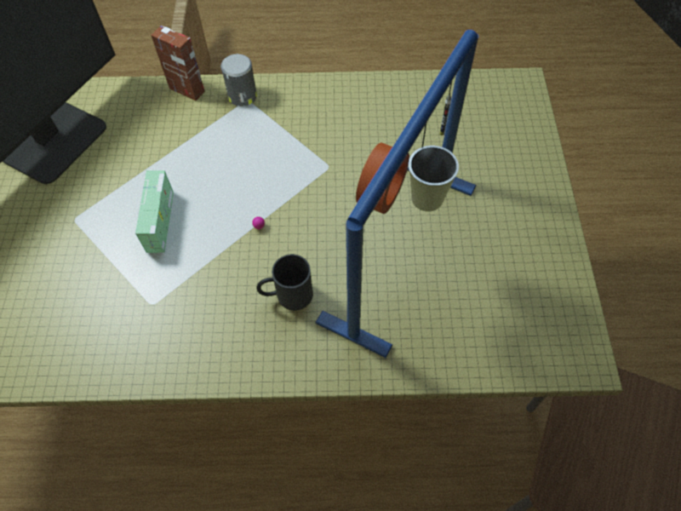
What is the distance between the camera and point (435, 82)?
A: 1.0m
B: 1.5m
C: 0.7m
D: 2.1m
A
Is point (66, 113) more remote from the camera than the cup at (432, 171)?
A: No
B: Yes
B
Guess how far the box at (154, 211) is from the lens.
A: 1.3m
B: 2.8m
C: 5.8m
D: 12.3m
A
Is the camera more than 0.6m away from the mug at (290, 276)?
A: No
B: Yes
B
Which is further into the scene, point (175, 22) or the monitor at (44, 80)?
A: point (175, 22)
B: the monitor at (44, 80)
A
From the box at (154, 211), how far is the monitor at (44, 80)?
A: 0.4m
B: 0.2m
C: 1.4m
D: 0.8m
A
